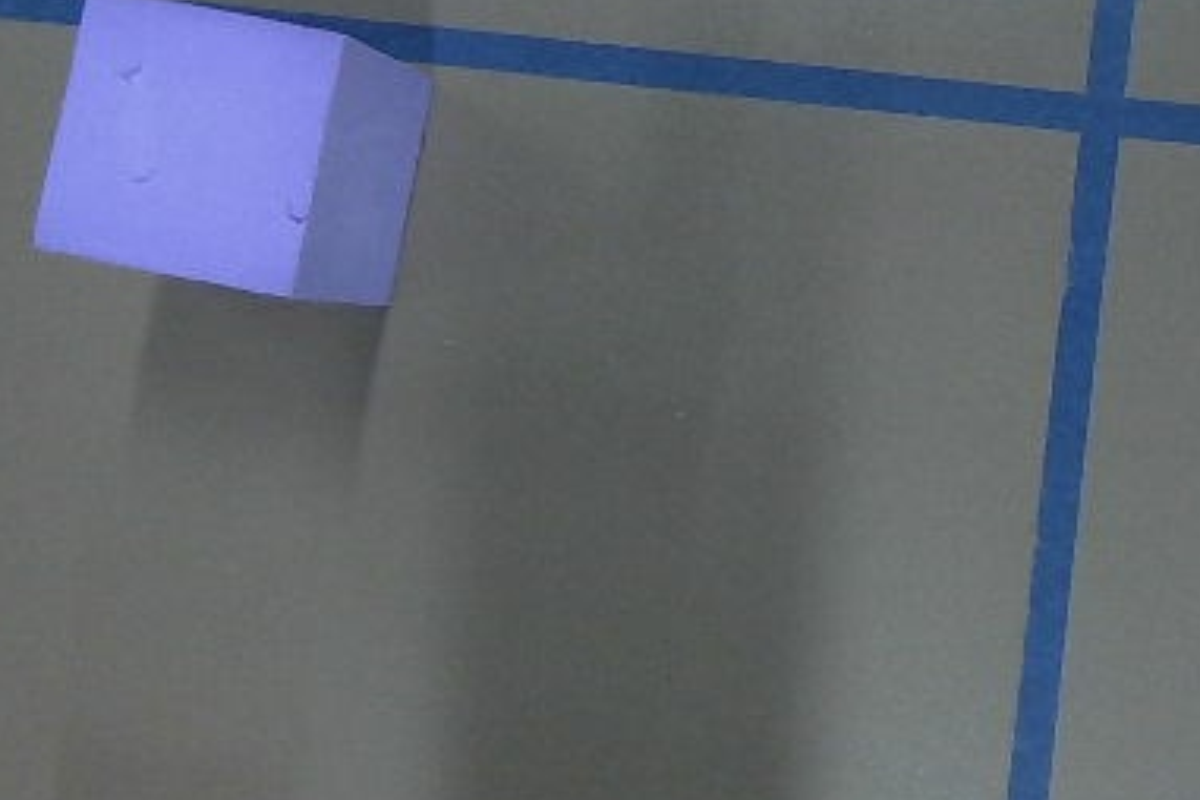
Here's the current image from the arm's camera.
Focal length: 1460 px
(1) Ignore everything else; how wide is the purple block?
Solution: 81 millimeters
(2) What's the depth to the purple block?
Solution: 324 millimeters
